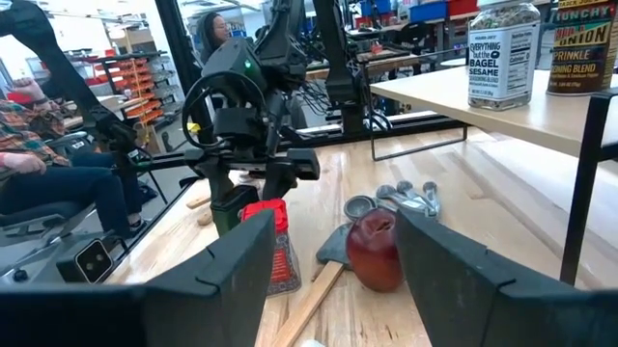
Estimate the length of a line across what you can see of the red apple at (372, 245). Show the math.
Actual span: about 7.4 cm
Endpoints: (368, 212), (378, 291)
Apparent span = sqrt((378 - 368)^2 + (291 - 212)^2) = 80 px
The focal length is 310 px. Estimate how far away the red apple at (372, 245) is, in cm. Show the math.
Distance from the camera = focal length * actual span / apparent span = 310 * 7.4 / 80 = 28.7 cm
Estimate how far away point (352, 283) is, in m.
0.318
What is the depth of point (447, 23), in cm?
366.3
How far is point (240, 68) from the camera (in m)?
0.367
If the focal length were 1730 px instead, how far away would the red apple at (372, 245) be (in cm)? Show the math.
Distance from the camera = focal length * actual span / apparent span = 1730 * 7.4 / 80 = 160.0 cm
